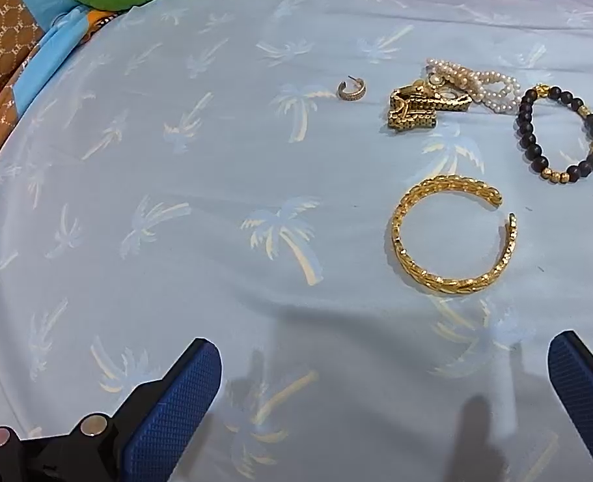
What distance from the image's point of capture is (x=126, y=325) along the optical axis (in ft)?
0.66

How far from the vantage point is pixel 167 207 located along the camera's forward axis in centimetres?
23.5

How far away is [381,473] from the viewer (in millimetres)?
131

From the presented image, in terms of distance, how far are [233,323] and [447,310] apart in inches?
3.76

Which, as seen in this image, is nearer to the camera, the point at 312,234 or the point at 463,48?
the point at 312,234

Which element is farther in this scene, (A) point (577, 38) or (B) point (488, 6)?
(B) point (488, 6)

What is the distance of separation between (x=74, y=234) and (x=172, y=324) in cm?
12.1

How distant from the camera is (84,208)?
0.864 feet

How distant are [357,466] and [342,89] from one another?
21.3 cm

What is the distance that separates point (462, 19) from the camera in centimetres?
25.9

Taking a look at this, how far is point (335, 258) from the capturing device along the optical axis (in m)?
0.18

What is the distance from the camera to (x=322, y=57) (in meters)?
0.27

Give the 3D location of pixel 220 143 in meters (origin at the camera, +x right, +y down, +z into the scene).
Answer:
(-0.050, -0.061, 0.251)

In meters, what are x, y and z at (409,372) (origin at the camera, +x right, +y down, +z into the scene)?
(0.043, 0.052, 0.147)

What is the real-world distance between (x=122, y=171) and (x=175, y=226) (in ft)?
0.28

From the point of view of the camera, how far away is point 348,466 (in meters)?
0.14

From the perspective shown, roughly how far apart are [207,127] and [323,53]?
0.335 ft

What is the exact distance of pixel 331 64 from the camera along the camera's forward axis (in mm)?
266

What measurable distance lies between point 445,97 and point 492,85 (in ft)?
0.11

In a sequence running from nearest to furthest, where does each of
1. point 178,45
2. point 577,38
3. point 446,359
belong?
point 446,359
point 577,38
point 178,45

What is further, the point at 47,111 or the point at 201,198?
the point at 47,111

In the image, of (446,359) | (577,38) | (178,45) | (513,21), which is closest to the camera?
(446,359)

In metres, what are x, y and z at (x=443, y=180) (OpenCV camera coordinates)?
(0.071, -0.029, 0.184)
